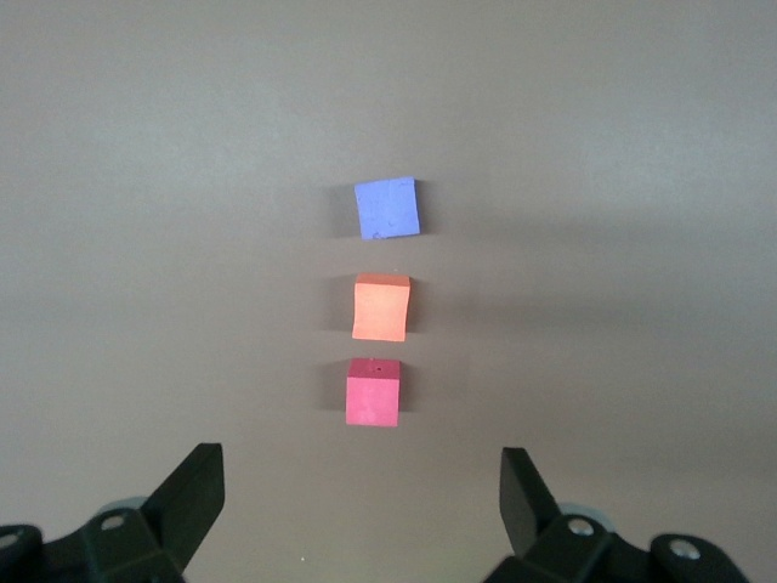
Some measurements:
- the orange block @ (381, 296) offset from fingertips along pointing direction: 14 in
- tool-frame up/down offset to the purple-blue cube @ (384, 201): up: 5 in
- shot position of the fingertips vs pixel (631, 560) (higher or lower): higher
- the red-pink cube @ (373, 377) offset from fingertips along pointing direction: 15 in
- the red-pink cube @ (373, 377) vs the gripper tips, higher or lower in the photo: higher
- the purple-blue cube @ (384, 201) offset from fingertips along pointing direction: 13 in
